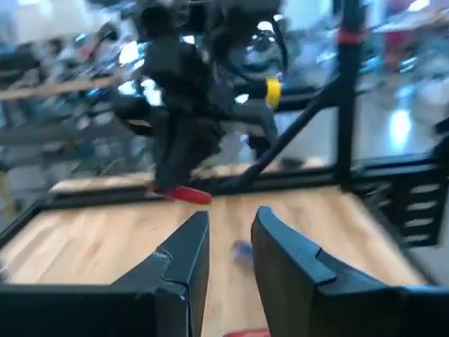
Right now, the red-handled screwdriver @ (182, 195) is 0.21 metres from the gripper tips.
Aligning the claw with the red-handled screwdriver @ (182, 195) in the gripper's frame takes 0.04 metres left and 0.07 metres down.
